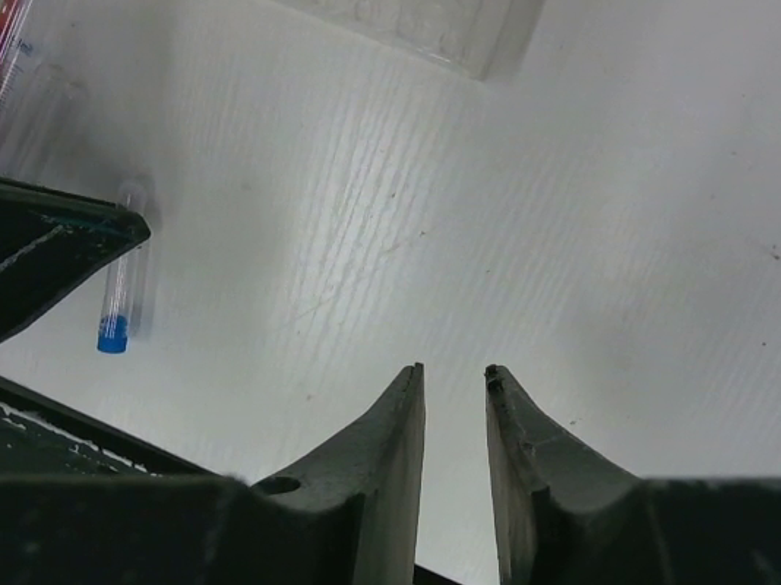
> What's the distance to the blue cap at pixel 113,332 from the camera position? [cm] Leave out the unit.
28.1
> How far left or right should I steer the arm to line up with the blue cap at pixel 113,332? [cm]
left by 17.1
